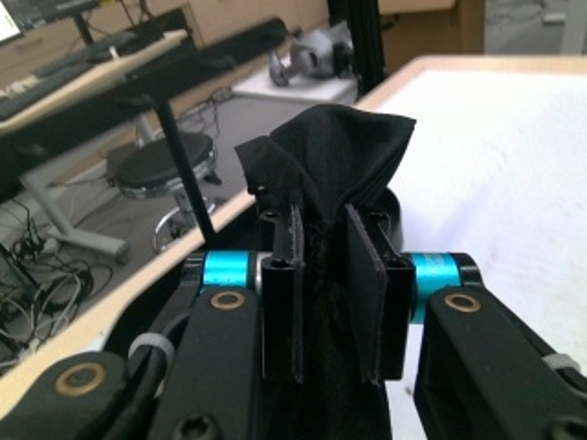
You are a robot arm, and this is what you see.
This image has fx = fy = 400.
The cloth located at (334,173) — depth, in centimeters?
Along the camera's viewing axis, the cloth located at (334,173) is 10.5cm out.
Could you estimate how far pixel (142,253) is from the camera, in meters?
The camera is separated from pixel (142,253) by 1.590m.
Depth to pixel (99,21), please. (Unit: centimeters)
From the viewpoint of this photo, pixel (99,21) is 219.9cm away.
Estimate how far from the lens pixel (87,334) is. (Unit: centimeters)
Pixel (87,334) is at a depth of 37.5cm.
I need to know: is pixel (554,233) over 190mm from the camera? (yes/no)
Yes
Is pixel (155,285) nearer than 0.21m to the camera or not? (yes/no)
No
